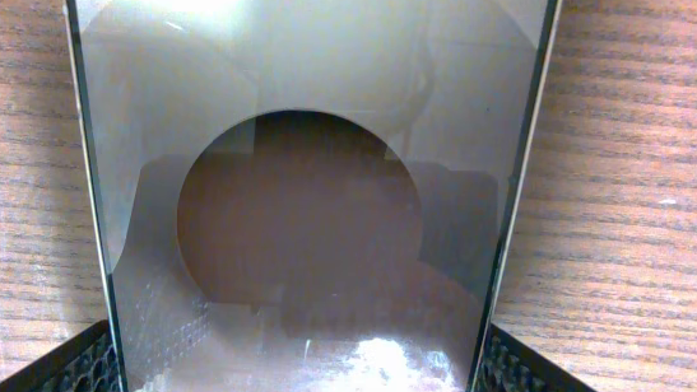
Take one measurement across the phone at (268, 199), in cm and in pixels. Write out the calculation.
True size ≈ 8.0 cm
Endpoints: (92, 199), (516, 199)
Size in the image = 516 - 92 = 424 px
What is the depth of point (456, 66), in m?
0.069
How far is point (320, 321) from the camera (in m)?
0.084
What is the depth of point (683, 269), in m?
0.090
